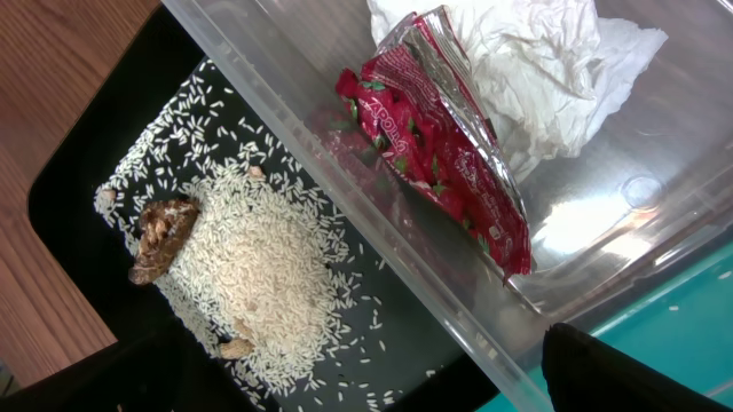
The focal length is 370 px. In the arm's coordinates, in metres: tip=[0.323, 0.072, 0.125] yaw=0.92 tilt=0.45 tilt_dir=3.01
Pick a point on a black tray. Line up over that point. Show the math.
Black tray: pixel (162, 58)
Going straight down, the gripper lands at: (416, 249)
Gap right in the picture ~ -0.156 m
Gap up in the picture ~ 0.115 m
Picture right, in the arm's axes = (cos(yaw), sin(yaw)) = (cos(0.92), sin(0.92)) = (0.606, 0.796)
Picture up, in the arm's axes = (-sin(yaw), cos(yaw)) = (-0.796, 0.606)
Move = gap right * picture right + gap up * picture up = -0.156 * (0.606, 0.796) + 0.115 * (-0.796, 0.606) = (-0.186, -0.054) m
Goal = tip + move = (0.323, 0.072) + (-0.186, -0.054) = (0.137, 0.018) m
Length of the move = sqrt((-0.186)**2 + (-0.054)**2) = 0.194 m
Lined up before the move (within 0.02 m)? 0.194 >= 0.02, so no
